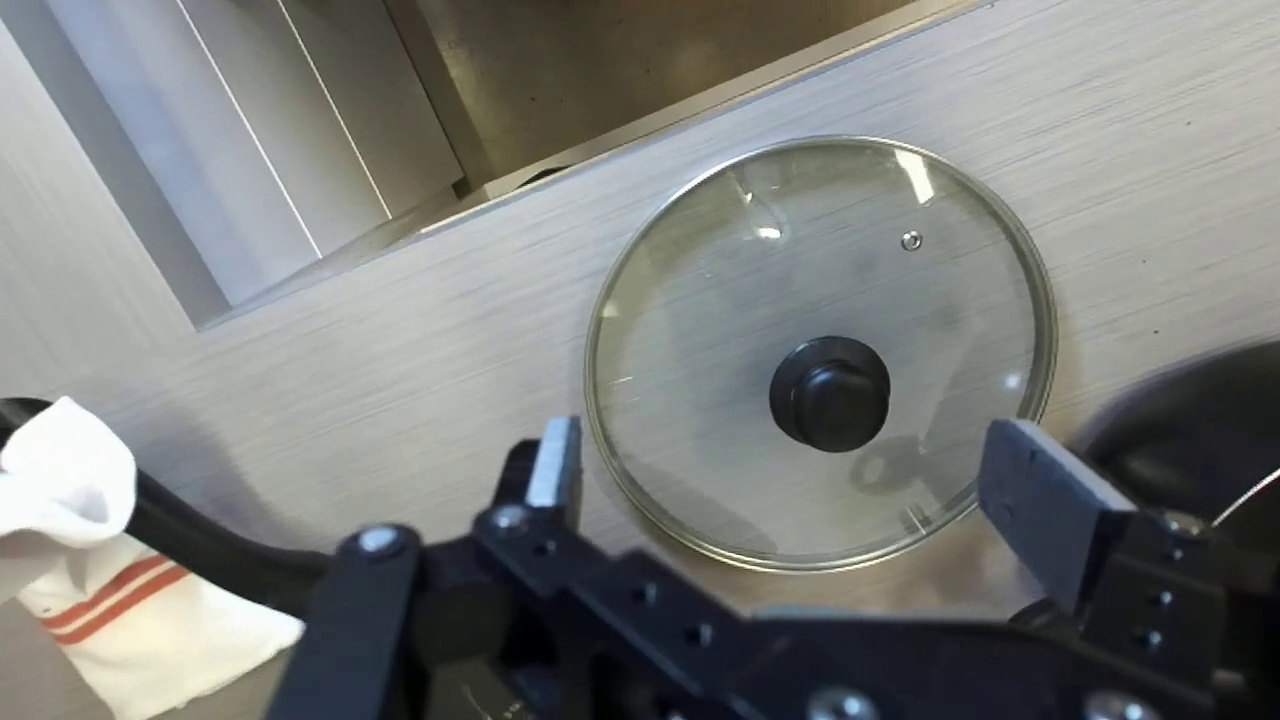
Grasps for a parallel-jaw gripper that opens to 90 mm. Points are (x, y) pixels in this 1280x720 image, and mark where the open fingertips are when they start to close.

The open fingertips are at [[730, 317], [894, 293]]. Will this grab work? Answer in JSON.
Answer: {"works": false, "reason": "misses"}

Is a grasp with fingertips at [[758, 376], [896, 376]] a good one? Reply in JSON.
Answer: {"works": true}

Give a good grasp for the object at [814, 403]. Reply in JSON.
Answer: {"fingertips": [[753, 422], [894, 342]]}

